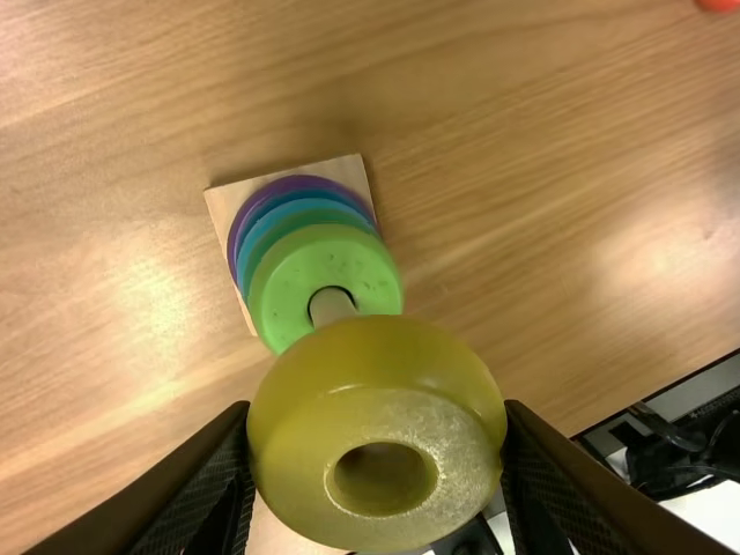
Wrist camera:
distance camera point (355, 102)
[millimeters] Digits only.
249
distance camera point (295, 368)
[millimeters] Digits only.
77
distance camera point (180, 213)
[millimeters] Digits only.
244
distance camera point (193, 59)
[millimeters] Digits only.
225
distance camera point (346, 471)
[millimeters] Digits only.
83
distance camera point (426, 523)
[millimeters] Digits only.
82
I'm checking: point (586, 106) further than 700 millimetres from the camera? (Y/N)
N
